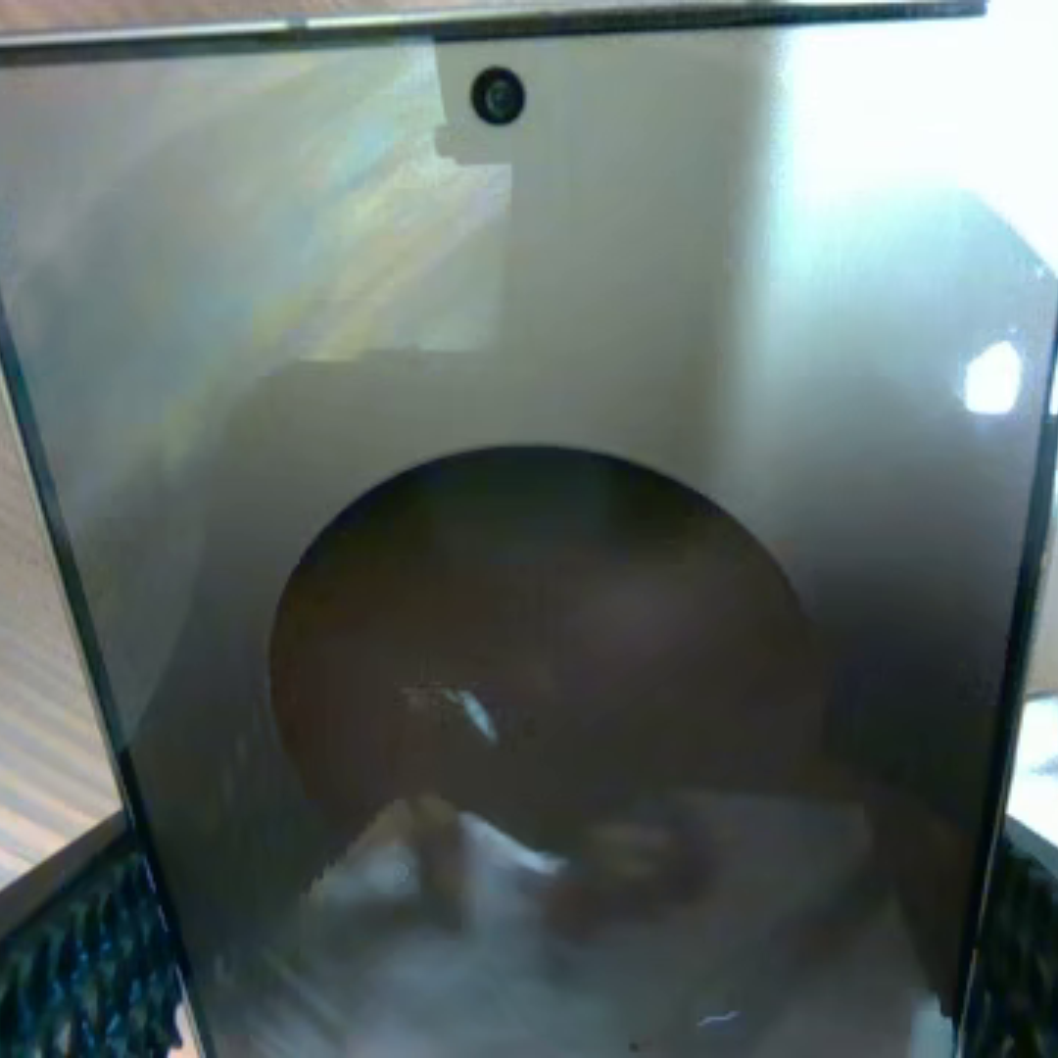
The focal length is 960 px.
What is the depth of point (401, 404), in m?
0.074
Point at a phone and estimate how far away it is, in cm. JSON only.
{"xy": [533, 321], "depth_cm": 7.1}
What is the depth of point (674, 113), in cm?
6.5
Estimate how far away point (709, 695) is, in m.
0.082
